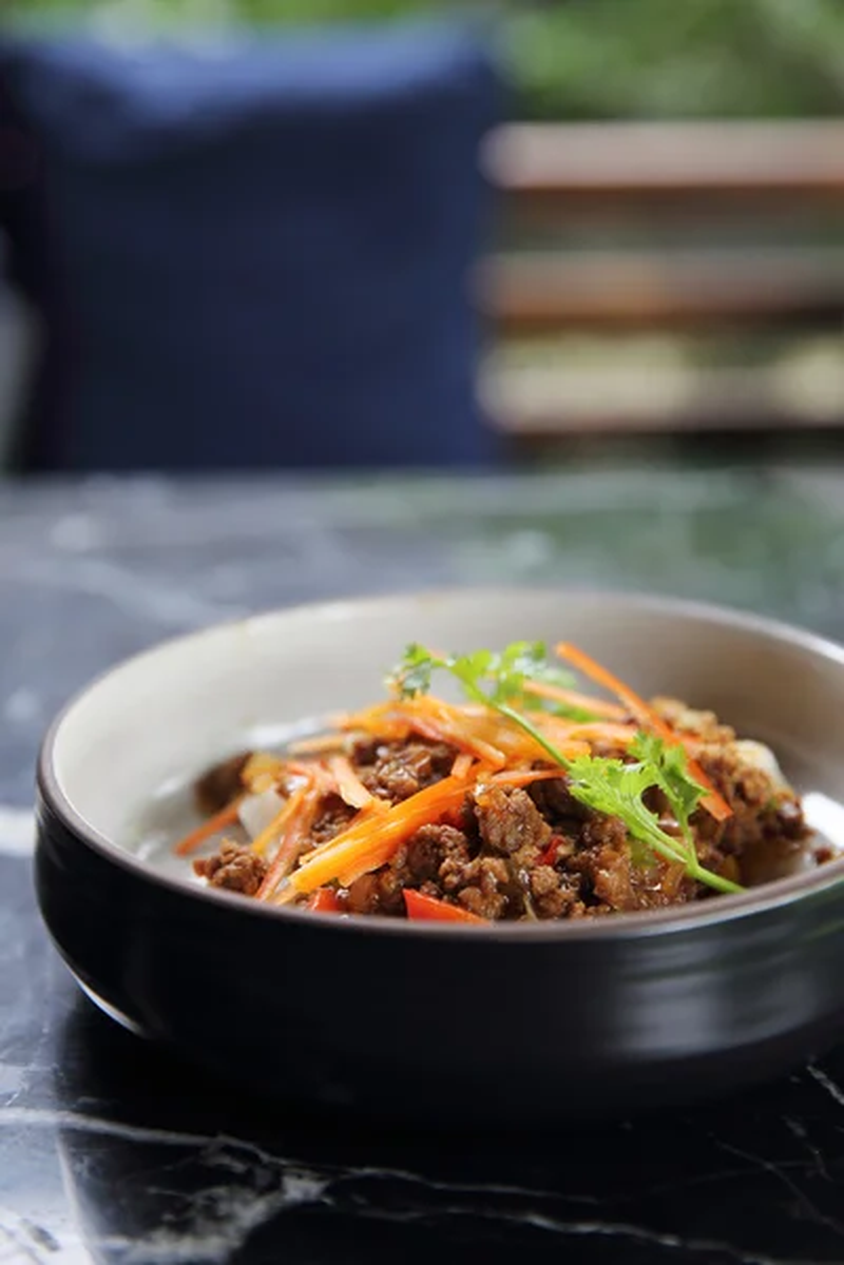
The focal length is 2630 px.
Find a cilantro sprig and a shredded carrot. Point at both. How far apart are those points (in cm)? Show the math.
Cilantro sprig: pixel (583, 768), depth ≈ 50.4 cm
Shredded carrot: pixel (376, 838), depth ≈ 50.5 cm
Difference in the image plane ≈ 4.2 cm
Depth difference = 50.5 - 50.4 = 0.1 cm
Distance = sqrt(difference in the image plane^2 + depth difference^2) = sqrt(4.2^2 + 0.1^2) = 4.2 cm
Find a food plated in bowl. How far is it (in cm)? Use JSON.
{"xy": [505, 800], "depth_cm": 50.6}
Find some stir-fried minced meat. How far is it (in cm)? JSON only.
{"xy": [543, 833], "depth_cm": 50.8}
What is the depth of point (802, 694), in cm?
59.5
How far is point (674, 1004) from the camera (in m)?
0.46
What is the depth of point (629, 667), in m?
0.63
